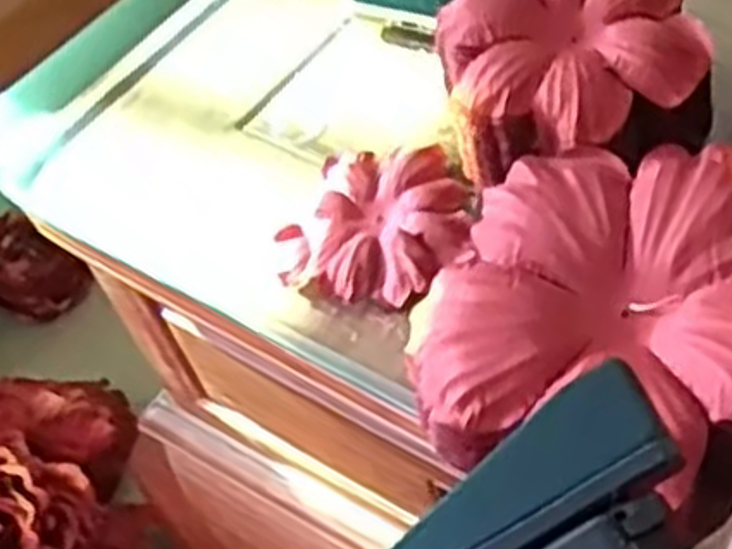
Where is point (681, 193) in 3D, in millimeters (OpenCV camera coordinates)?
(106, -27, 387)

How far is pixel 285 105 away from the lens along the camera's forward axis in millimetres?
547

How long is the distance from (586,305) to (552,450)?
136 millimetres

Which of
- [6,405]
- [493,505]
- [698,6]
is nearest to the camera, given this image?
[493,505]

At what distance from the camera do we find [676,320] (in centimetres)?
37.2

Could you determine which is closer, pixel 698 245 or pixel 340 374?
pixel 698 245

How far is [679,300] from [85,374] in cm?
79.6

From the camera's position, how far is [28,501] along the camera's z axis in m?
0.74

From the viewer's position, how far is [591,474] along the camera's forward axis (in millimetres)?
242

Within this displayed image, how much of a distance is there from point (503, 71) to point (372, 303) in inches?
4.04

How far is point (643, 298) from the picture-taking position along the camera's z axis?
0.38m

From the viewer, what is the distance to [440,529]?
25.4cm

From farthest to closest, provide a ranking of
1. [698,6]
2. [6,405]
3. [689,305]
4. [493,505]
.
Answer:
1. [6,405]
2. [698,6]
3. [689,305]
4. [493,505]

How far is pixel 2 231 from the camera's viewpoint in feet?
3.75

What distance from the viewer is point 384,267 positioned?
0.46 metres

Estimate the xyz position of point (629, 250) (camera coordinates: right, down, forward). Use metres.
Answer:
(0.088, -0.008, 0.388)

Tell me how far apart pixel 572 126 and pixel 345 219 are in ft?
0.34

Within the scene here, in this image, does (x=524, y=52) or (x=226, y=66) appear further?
(x=226, y=66)

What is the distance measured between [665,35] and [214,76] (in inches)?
8.52

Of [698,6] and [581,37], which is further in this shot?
[698,6]

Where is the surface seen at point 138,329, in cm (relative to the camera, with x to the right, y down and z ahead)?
(-11.1, 2.7, 61.9)

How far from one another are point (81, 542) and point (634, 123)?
475 millimetres

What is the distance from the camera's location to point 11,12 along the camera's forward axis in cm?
98.2
